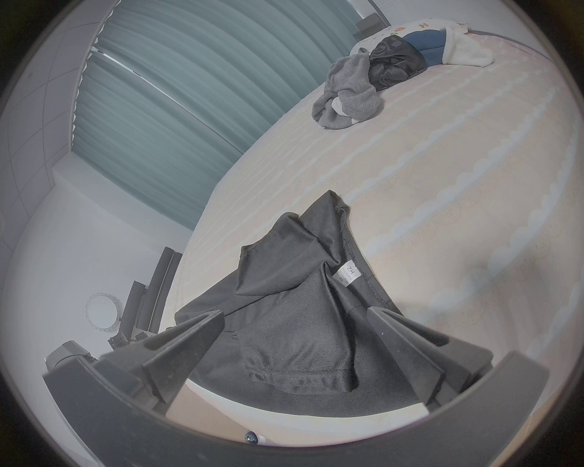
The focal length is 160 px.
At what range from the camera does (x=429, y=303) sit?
0.297ft

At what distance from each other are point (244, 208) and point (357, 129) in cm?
35.9

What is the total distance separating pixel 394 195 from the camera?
15.3cm

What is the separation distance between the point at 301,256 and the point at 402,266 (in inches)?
4.17

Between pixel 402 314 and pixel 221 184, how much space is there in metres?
1.368

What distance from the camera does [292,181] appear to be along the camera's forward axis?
33.0 centimetres

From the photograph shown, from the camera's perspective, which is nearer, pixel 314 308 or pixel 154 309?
pixel 314 308

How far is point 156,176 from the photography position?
1.574m

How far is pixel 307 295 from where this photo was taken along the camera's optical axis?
5.91 inches

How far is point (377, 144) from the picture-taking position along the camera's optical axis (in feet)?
0.674

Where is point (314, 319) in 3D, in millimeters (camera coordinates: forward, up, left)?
(133, -78, -21)

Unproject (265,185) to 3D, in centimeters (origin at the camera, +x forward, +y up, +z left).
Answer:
(42.7, 13.4, 7.2)

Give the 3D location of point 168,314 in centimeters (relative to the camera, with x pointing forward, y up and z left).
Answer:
(57.1, -37.8, 57.6)

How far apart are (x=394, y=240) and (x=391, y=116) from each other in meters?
0.241

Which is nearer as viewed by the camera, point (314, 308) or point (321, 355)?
point (321, 355)

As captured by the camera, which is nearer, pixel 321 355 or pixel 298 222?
pixel 321 355

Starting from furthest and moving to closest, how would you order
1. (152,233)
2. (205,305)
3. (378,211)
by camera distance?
(152,233), (205,305), (378,211)

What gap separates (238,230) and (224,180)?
1.001 metres

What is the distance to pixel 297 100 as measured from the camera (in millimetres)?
1141

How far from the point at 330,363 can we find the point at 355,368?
2.1 cm

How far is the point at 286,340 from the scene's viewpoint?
0.450 ft

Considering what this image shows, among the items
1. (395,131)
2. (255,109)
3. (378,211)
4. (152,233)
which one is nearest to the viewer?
(378,211)

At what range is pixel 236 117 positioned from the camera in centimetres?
122.2
